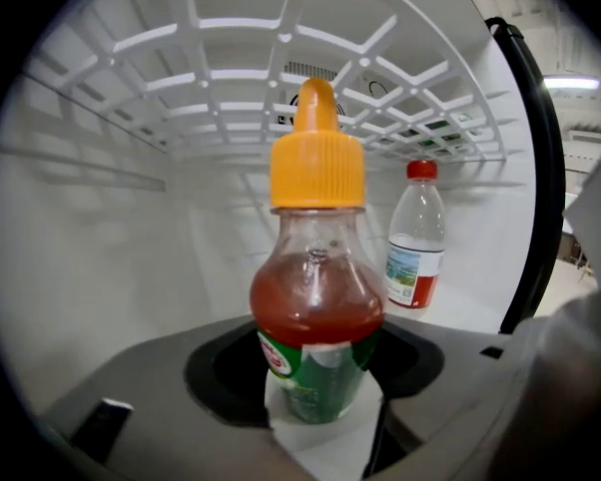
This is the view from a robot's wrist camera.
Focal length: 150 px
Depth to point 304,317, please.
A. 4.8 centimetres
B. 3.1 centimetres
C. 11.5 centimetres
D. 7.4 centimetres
A
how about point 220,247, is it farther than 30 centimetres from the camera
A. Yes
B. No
B
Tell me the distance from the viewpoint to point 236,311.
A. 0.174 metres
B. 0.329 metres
A
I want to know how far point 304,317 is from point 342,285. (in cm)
1.7 centimetres
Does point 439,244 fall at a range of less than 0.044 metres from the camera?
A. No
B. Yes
A
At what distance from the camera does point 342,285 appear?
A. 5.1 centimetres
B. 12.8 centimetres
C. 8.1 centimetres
A
